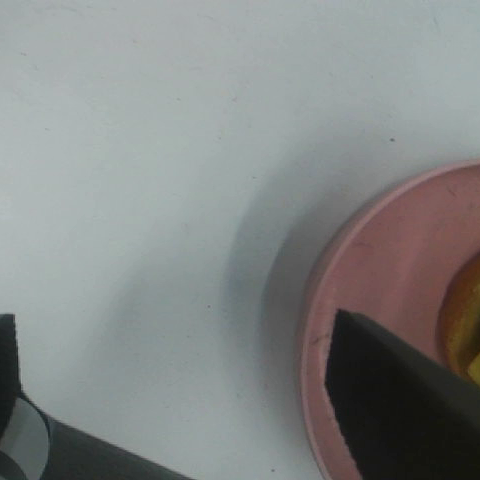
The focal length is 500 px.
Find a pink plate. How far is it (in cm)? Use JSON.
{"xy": [373, 290], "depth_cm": 27.1}
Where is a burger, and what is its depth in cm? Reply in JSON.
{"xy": [475, 315], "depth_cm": 24.6}
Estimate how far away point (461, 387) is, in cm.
8.4
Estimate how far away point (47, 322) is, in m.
0.250
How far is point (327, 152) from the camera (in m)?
0.273
